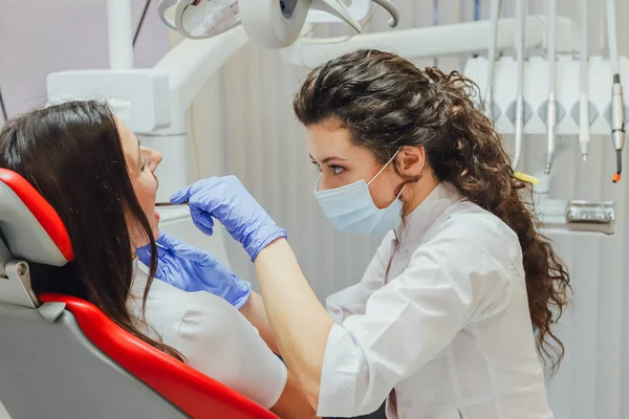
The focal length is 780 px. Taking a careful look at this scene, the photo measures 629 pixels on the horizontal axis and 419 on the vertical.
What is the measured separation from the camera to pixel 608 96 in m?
1.84

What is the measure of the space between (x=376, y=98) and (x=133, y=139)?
16.4 inches

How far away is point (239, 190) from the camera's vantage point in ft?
4.56

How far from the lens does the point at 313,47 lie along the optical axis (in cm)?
219

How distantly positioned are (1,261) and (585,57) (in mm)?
1422

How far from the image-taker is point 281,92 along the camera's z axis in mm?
2578

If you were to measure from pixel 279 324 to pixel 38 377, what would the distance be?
365 millimetres

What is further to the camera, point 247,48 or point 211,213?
point 247,48

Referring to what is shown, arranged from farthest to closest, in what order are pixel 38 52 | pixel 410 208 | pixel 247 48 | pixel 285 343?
pixel 247 48, pixel 38 52, pixel 410 208, pixel 285 343

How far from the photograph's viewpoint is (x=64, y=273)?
3.83ft

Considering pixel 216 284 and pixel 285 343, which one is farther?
pixel 216 284

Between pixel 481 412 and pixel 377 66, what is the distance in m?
0.63

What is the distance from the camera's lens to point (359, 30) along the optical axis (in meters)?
1.32

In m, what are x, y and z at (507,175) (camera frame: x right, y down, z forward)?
(0.36, -0.06, 1.47)

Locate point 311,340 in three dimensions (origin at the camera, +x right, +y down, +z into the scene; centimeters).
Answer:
(0, 20, 121)

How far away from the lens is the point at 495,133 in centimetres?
152

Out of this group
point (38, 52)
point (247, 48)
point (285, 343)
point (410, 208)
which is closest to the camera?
point (285, 343)

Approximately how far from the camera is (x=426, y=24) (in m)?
2.36

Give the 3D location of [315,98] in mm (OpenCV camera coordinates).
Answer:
(1, -196, 1376)

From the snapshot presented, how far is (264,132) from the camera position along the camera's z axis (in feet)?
8.60

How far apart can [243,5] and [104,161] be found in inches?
12.6

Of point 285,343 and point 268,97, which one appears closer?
point 285,343

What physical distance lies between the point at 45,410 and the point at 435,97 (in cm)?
83
